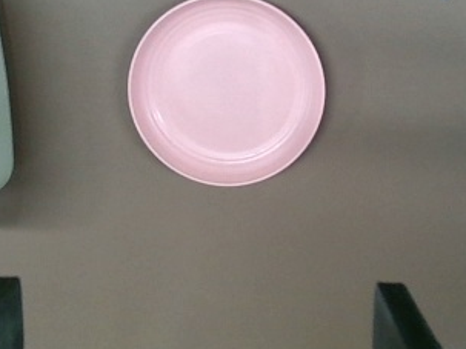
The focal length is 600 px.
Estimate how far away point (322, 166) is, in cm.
63.5
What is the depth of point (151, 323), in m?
0.687
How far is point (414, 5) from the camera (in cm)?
59.3
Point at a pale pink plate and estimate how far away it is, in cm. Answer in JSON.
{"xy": [225, 88], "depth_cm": 62.0}
